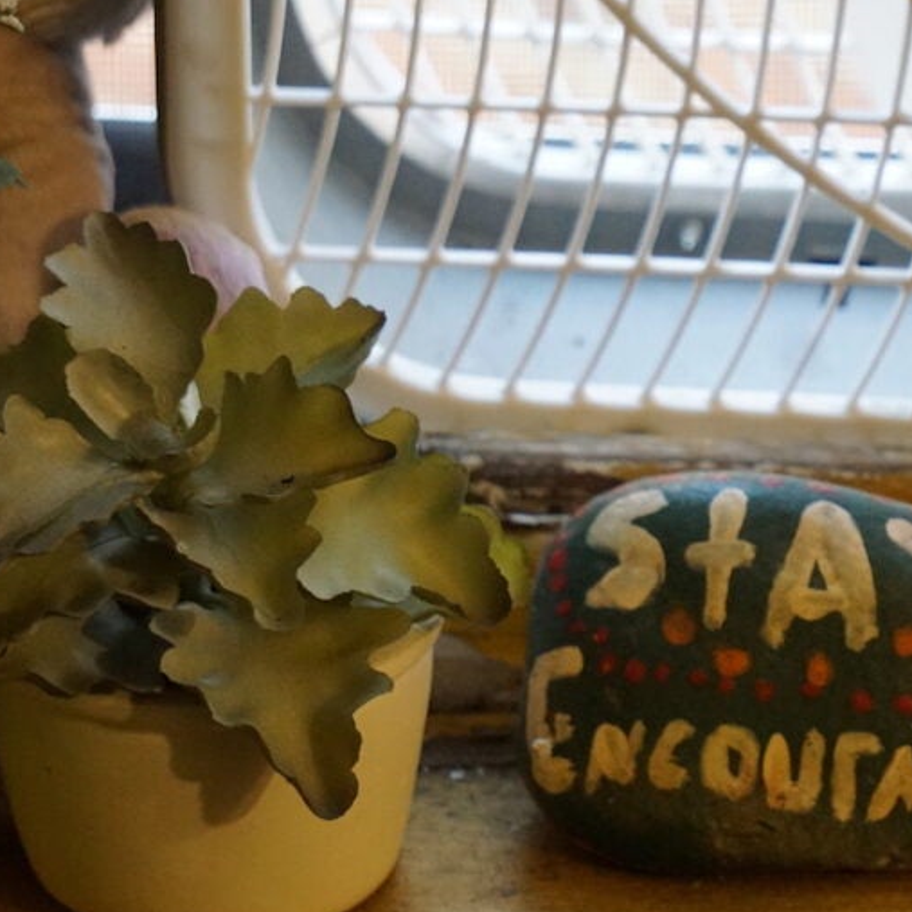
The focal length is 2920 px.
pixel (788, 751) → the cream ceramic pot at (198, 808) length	111 millimeters
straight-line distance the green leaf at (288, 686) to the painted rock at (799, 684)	106 millimeters
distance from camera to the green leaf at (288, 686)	499 millimeters
